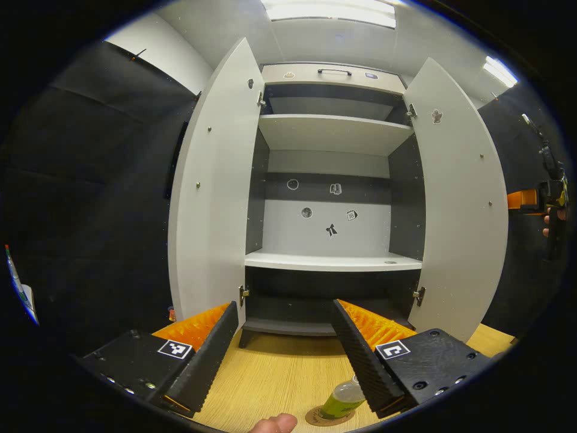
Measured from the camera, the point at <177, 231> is 19.2 centimetres away.
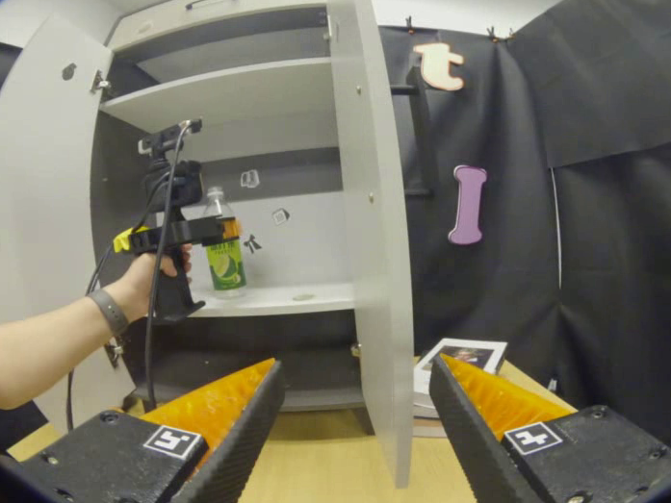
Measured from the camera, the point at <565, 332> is 85.1 centimetres away.
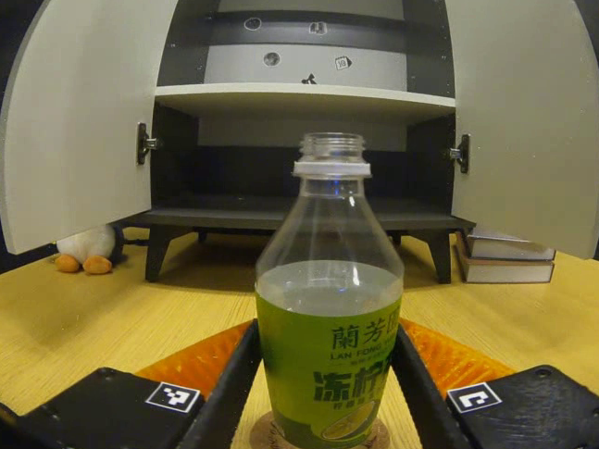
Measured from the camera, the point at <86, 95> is 20.6 centimetres away.
